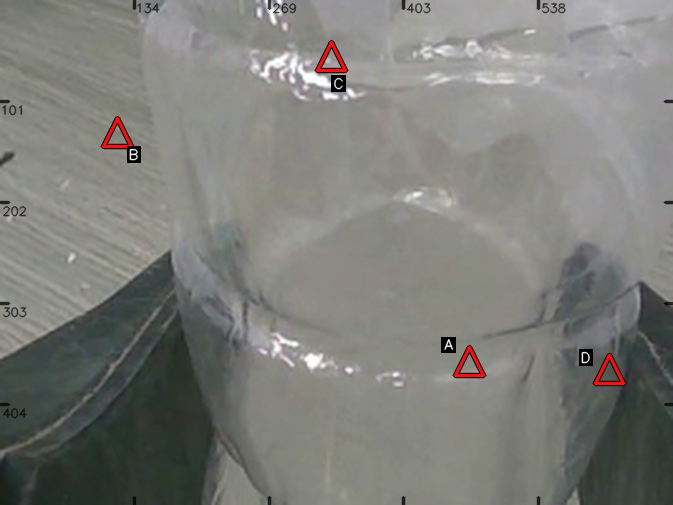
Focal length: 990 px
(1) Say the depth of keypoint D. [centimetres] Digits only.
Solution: 10.8
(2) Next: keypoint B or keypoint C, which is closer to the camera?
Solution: keypoint C
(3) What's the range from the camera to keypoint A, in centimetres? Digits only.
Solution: 10.1
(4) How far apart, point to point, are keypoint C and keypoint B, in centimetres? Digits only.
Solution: 29.7
